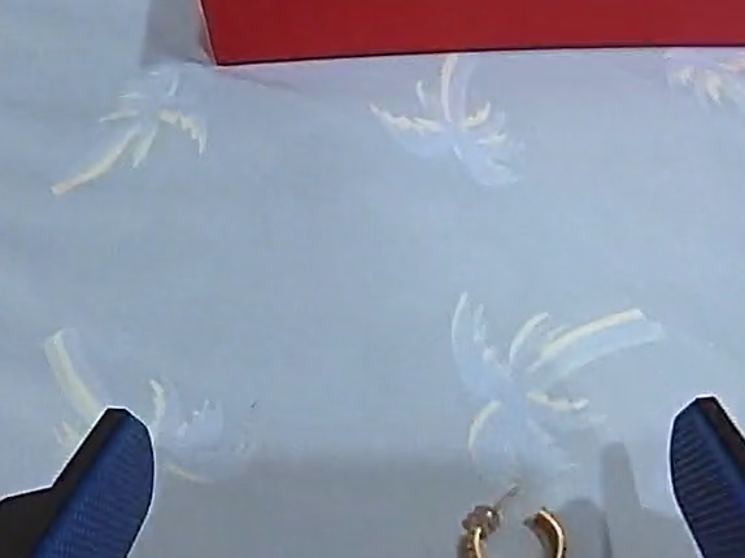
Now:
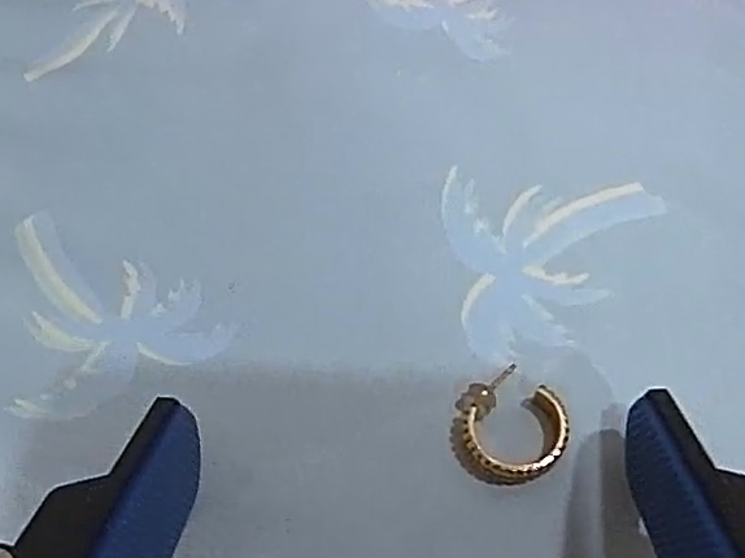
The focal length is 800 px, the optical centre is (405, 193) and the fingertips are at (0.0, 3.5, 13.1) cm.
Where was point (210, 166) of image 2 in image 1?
[232, 289]
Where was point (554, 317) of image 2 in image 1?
[555, 441]
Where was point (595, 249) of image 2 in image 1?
[595, 374]
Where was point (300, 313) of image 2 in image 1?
[317, 433]
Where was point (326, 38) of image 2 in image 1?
[342, 162]
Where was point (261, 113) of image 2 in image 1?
[280, 237]
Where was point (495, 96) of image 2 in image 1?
[504, 222]
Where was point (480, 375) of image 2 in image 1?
[485, 497]
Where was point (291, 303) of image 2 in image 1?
[309, 423]
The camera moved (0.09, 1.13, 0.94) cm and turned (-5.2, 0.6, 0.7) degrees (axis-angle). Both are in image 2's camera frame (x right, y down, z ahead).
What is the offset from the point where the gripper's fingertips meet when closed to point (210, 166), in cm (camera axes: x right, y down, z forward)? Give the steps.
In image 1: (232, 289)
Lens distortion: small
With the camera's turn undone = (232, 289) rotated by (5.2, -0.6, -0.7) degrees = (225, 218)
Disparity in y = 218 - 166 = 52 px
Pixels from centre = 218 - 193 = 25 px
Depth = (focal length · move down - pixels from centre · move ahead) / disparity = (800 · 1.13 - 25 · 0.94) / 52 = (904 - 23.5) / 52 = 880.5 / 52 = 16.9 cm
Right of the camera = (x - centre x) · depth / focal length = (210 - 405) · 16.9 / 800 = -4.1 cm
Down from the camera = (y - centre y) · depth / focal length = (166 - 193) · 16.9 / 800 = -0.6 cm
From the fingertips = (right, down, depth) - fingertips = (-4.1, -0.6, 16.9) - (0.0, 3.5, 13.1) = (-4.1, -4.1, 3.8) cm
Between the fingers? no
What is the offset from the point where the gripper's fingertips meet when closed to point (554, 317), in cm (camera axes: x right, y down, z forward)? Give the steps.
In image 1: (555, 441)
Lens distortion: too large to triangulate
Estimated depth ≈ 14.1 cm
Right of the camera = (x - centre x) · depth / focal length = (554 - 405) · 14.1 / 800 = 2.6 cm
Down from the camera = (y - centre y) · depth / focal length = (317 - 193) · 14.1 / 800 = 2.2 cm
From the fingertips = (right, down, depth) - fingertips = (2.6, 2.2, 14.1) - (0.0, 3.5, 13.1) = (2.6, -1.3, 1.0) cm
Between the fingers? maybe
